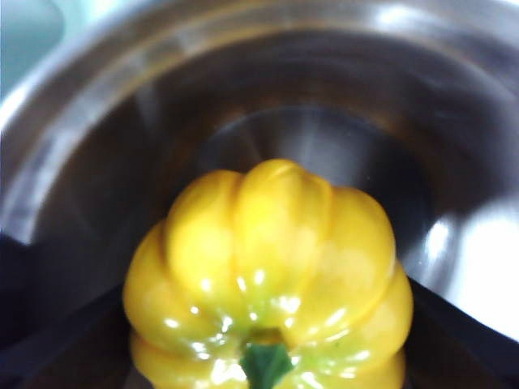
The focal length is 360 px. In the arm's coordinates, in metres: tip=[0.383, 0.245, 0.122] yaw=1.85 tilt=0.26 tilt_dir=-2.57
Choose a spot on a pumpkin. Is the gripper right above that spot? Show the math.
Pumpkin: at (268, 275)
Spot straight below the gripper: (268, 281)
Gap right in the image ≈ 0.002 m
Gap up in the image ≈ 0.019 m
Image right, in the arm's axes = (cos(yaw), sin(yaw)) = (cos(1.85), sin(1.85)) = (-0.276, 0.961)
Image up, in the arm's axes = (-sin(yaw), cos(yaw)) = (-0.961, -0.276)
Move = gap right × image right + gap up × image up = 0.002 × (-0.276, 0.961) + 0.019 × (-0.961, -0.276) = (-0.019, -0.003) m
Target = tip + move = (0.383, 0.245) + (-0.019, -0.003) = (0.364, 0.242) m
Distance to move = √((-0.019)² + (-0.003)²) = 0.019 m
Lined up (within 0.02 m)? 0.019 < 0.02, so yes
